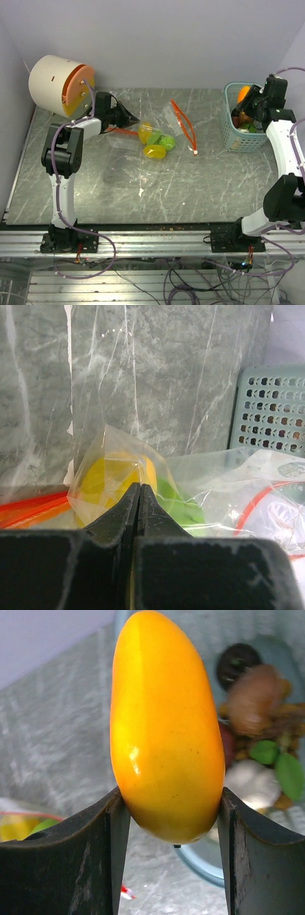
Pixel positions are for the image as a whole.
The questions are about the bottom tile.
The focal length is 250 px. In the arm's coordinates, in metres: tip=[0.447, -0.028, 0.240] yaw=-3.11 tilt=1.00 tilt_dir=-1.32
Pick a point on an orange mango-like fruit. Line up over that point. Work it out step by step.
Orange mango-like fruit: at (165, 724)
Where the gripper would land: (180, 789)
Error right in the image ≈ 0.008 m (measured in the arm's xy plane; from this camera angle, the point appears left of the landing spot)
Error up in the image ≈ 0.029 m
Image right, in the arm's axes = (cos(yaw), sin(yaw)) = (cos(-3.11), sin(-3.11)) = (-1.000, -0.032)
Image up, in the arm's axes = (-sin(yaw), cos(yaw)) = (0.032, -1.000)
Move = error right * image right + error up * image up = 0.008 * (-1.000, -0.032) + 0.029 * (0.032, -1.000) = (-0.007, -0.029) m
Goal = tip + move = (0.447, -0.028) + (-0.007, -0.029) = (0.440, -0.057) m
Distance to move = sqrt((-0.007)^2 + (-0.029)^2) = 0.030 m
Lined up before the move (within 0.02 m)? 0.030 >= 0.02, so no
